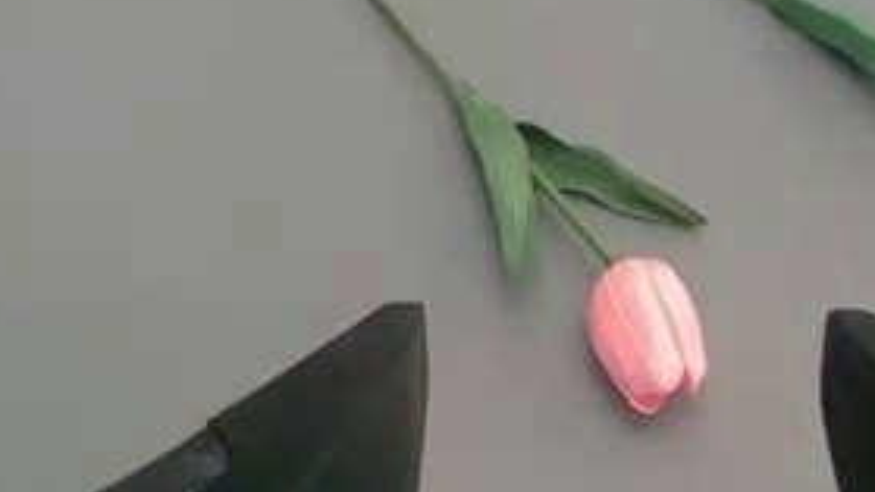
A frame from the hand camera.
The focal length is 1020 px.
The breadth of the small pink bud at (641,305) is about 1.3 inches.
In camera coordinates, the small pink bud at (641,305) has a depth of 12.0 inches.
The leaf at (578,167) has a depth from the camera of 14.4 inches.
